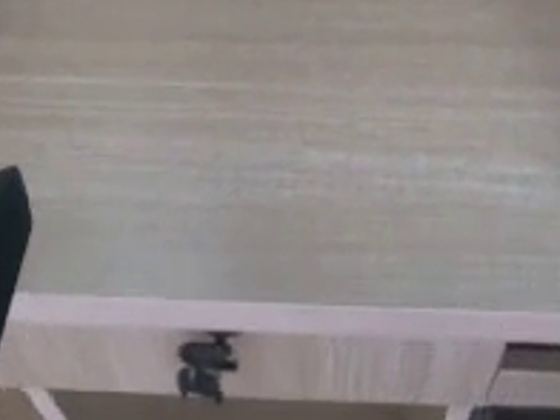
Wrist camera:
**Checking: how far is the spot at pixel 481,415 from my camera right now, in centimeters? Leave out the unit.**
110.1

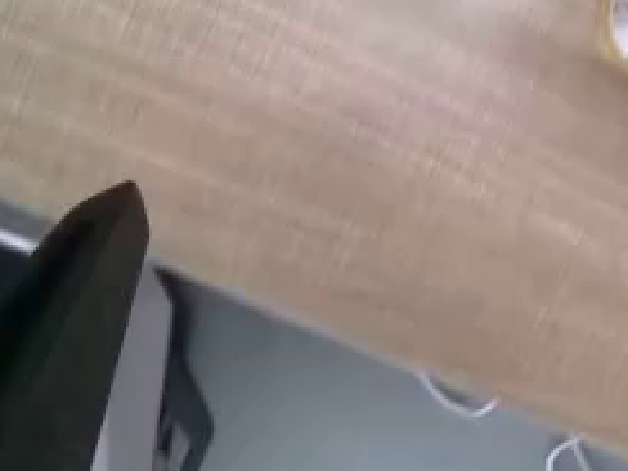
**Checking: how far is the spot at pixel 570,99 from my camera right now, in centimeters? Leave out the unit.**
26.7

